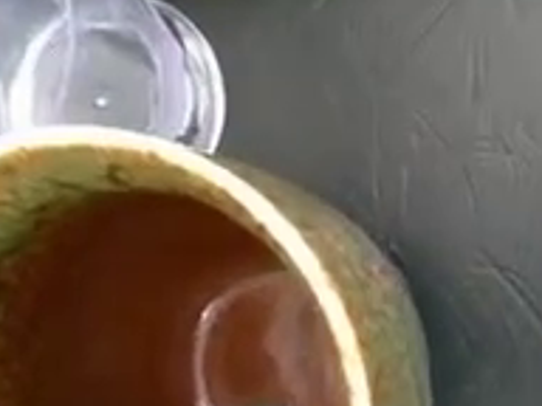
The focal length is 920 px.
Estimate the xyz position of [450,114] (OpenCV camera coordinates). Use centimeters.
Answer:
(4.9, -2.4, 24.7)

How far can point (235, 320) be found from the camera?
25.1cm

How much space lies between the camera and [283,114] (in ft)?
0.861

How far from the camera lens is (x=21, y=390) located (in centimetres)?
20.4

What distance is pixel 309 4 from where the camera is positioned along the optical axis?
10.31 inches

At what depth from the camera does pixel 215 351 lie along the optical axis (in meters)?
0.251

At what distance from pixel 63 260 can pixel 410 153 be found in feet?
0.322

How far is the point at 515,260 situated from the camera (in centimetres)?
23.8

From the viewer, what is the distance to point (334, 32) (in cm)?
25.9

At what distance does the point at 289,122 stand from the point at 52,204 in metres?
0.098

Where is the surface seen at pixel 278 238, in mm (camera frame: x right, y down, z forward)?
(2, 6, 143)

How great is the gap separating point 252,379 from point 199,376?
14mm

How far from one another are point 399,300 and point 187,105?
99 millimetres

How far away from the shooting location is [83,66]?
0.873 ft

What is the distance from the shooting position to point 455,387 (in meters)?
0.241

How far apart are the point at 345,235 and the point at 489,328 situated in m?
0.080

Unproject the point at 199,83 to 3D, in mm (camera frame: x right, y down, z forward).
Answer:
(-19, -33, 262)
